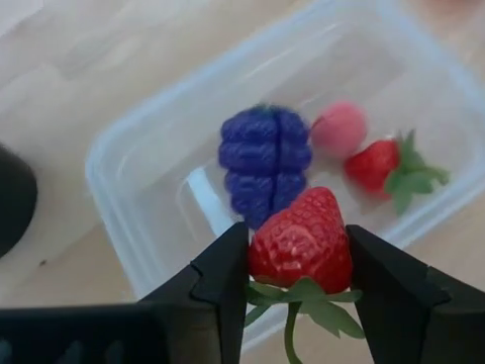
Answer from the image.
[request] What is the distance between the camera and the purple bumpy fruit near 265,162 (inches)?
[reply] Estimated at 6.0 inches.
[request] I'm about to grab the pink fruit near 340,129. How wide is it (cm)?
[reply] My estimate is 2.8 centimeters.
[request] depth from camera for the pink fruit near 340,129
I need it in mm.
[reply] Roughly 175 millimeters.
